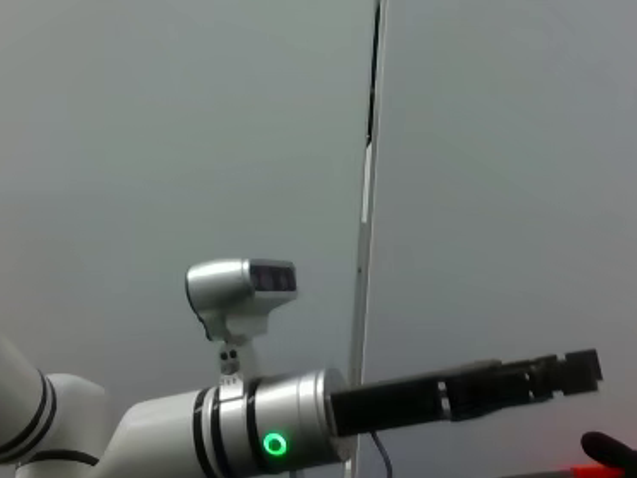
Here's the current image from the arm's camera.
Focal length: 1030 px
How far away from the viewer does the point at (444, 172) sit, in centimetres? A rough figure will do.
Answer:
80 centimetres
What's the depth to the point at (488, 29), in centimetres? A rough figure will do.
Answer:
81 centimetres
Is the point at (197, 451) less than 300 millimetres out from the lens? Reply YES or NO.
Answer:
NO
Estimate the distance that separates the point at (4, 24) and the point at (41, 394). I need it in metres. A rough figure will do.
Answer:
0.35 metres
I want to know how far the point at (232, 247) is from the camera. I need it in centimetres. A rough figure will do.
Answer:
80 centimetres
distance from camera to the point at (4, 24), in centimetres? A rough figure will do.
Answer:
80 centimetres
